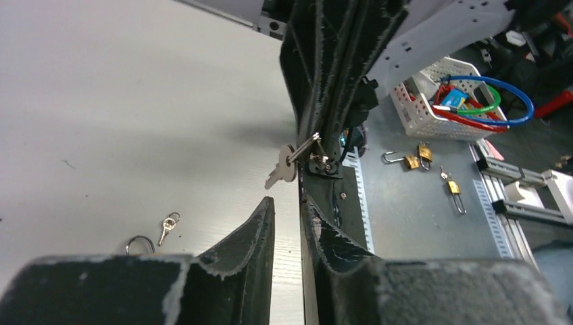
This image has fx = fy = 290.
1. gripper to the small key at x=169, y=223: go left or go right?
Left
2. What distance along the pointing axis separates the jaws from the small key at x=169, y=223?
9.4 cm
